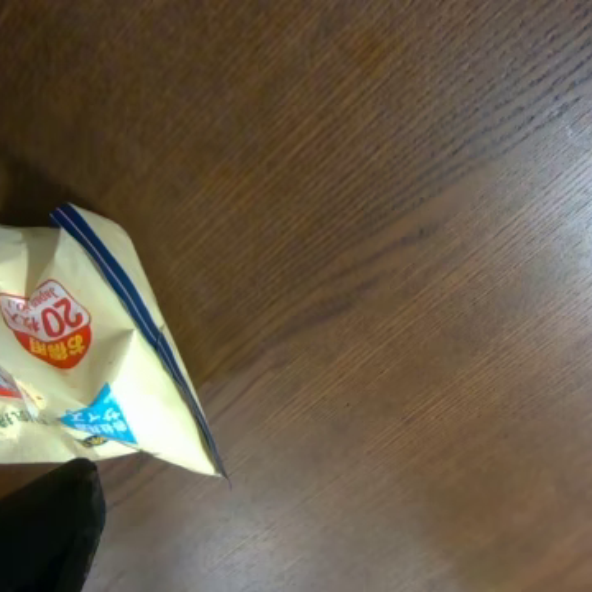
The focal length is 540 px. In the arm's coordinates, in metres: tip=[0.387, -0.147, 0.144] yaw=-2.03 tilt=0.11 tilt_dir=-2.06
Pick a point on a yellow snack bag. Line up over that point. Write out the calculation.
Yellow snack bag: pixel (10, 364)
Going straight down, the gripper lands at: (324, 229)
Gap right in the image ≈ -0.115 m
Gap up in the image ≈ -0.032 m
Image right, in the arm's axes = (cos(yaw), sin(yaw)) = (cos(-2.03), sin(-2.03)) = (-0.443, -0.896)
Image up, in the arm's axes = (-sin(yaw), cos(yaw)) = (0.896, -0.443)
Move = gap right * image right + gap up * image up = -0.115 * (-0.443, -0.896) + (-0.032) * (0.896, -0.443) = (0.022, 0.117) m
Target = tip + move = (0.387, -0.147) + (0.022, 0.117) = (0.409, -0.030) m
Length of the move = sqrt(0.022^2 + 0.117^2) = 0.119 m
Lined up to begin with (within 0.02 m)? 0.119 >= 0.02, so no
